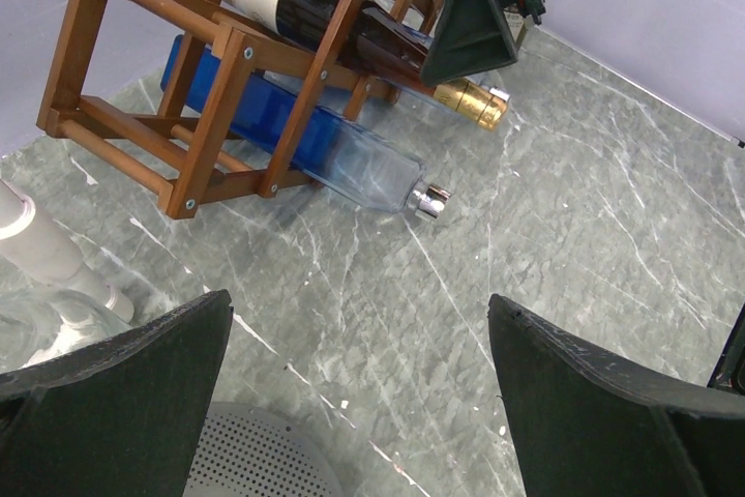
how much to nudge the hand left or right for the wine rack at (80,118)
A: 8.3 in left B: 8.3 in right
A
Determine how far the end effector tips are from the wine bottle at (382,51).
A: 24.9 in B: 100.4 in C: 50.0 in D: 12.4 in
D
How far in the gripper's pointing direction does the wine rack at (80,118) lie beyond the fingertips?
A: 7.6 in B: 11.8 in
A
